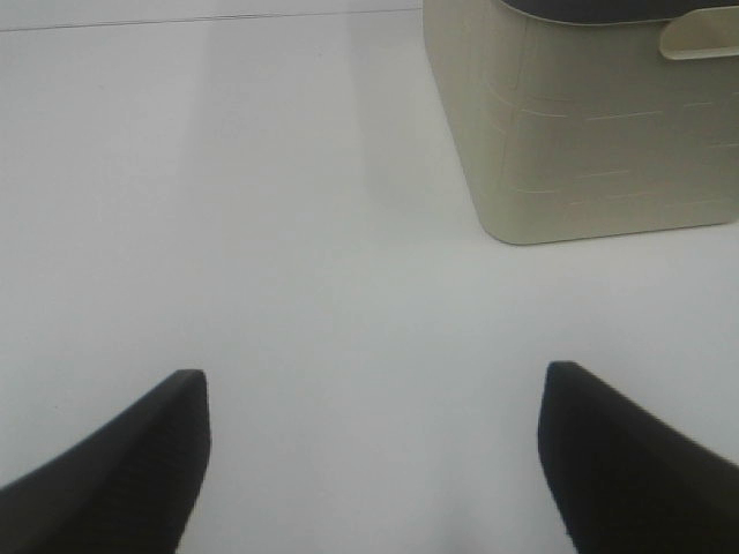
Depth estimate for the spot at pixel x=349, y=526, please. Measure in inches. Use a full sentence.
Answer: The distance from the camera to the spot at pixel x=349, y=526 is 12.4 inches.
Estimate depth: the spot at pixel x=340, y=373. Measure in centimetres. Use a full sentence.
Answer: The camera is separated from the spot at pixel x=340, y=373 by 37.3 centimetres.
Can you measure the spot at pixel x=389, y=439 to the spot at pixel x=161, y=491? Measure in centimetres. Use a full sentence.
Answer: The vector from the spot at pixel x=389, y=439 to the spot at pixel x=161, y=491 has a length of 26.2 centimetres.
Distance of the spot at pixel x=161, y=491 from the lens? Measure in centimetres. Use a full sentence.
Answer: From where the picture was taken, the spot at pixel x=161, y=491 is about 9.6 centimetres away.
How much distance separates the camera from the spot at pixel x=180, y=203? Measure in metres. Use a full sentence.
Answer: In this image, the depth of the spot at pixel x=180, y=203 is roughly 0.479 metres.
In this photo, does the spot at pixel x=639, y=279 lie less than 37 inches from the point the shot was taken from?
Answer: yep
